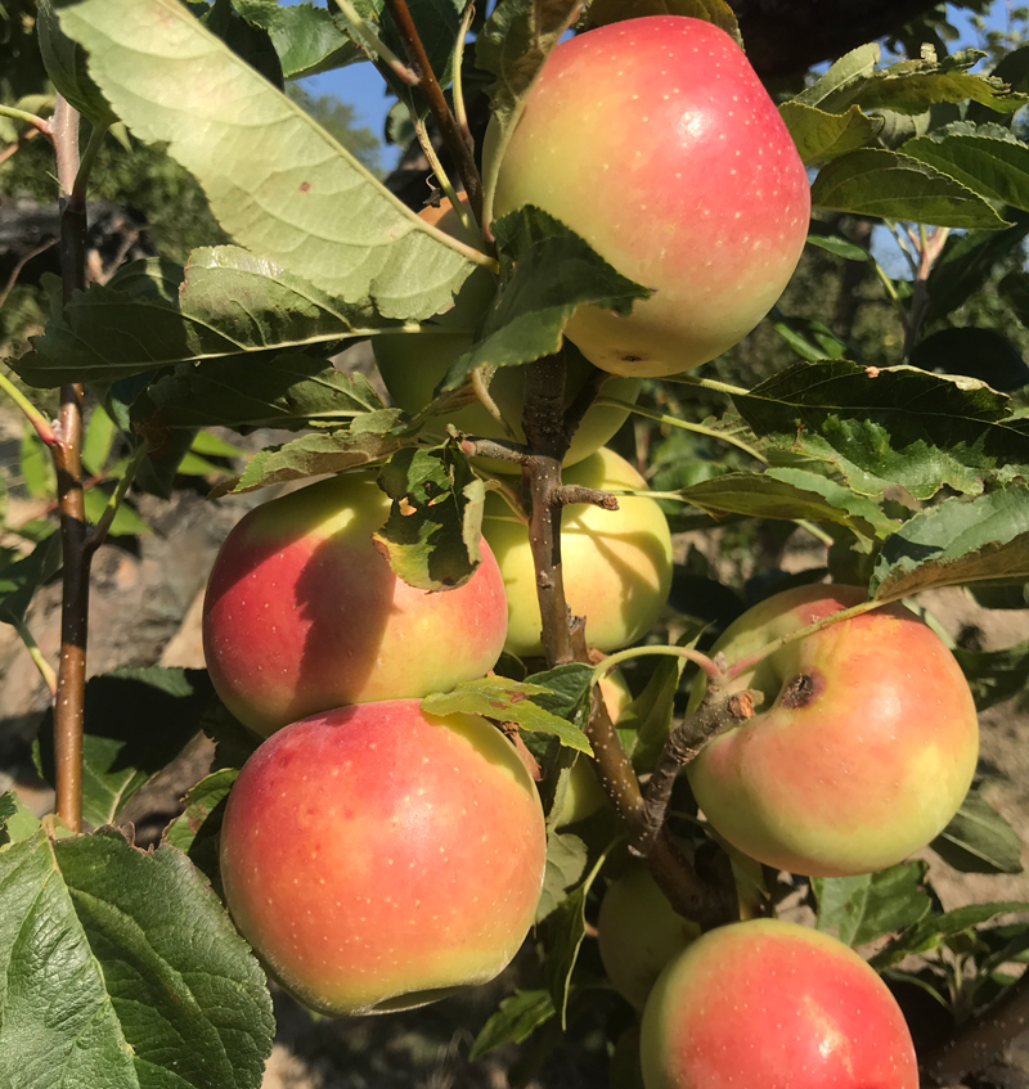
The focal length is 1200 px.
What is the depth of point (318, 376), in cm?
28.7
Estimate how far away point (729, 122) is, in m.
0.253
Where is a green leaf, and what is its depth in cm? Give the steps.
Location: (193, 323)
Edge pixels: (34, 338), (381, 318)
Apparent size = √((381 - 34)² + (338 - 318)²) = 348 px
True size ≈ 8.0 cm
Distance from the camera = focal length · true size / apparent size = 1200 · 8.0 / 348 = 27.6 cm
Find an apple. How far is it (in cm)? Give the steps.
Location: (661, 185)
Edge pixels: (607, 26), (718, 352)
Apparent size = √((718 - 607)² + (352 - 26)²) = 344 px
True size ≈ 7.3 cm
Distance from the camera = focal length · true size / apparent size = 1200 · 7.3 / 344 = 25.5 cm
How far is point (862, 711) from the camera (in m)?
0.319
